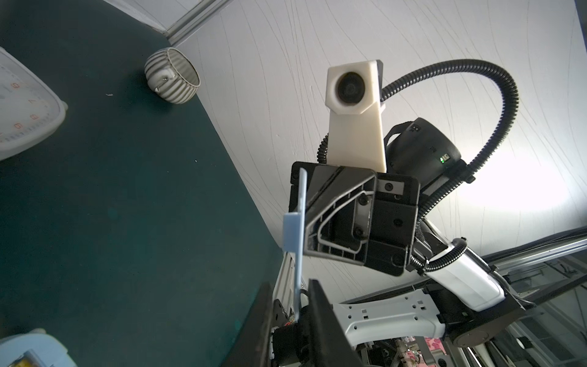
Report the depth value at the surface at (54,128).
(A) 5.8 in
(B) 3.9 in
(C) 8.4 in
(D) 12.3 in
C
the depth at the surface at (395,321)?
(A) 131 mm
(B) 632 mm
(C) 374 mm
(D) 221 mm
C
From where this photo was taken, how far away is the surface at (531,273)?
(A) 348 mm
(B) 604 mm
B
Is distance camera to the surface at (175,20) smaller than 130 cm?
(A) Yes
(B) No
A
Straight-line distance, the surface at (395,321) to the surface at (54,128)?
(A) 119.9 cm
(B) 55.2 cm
B
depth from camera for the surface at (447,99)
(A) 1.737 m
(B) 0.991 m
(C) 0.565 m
C
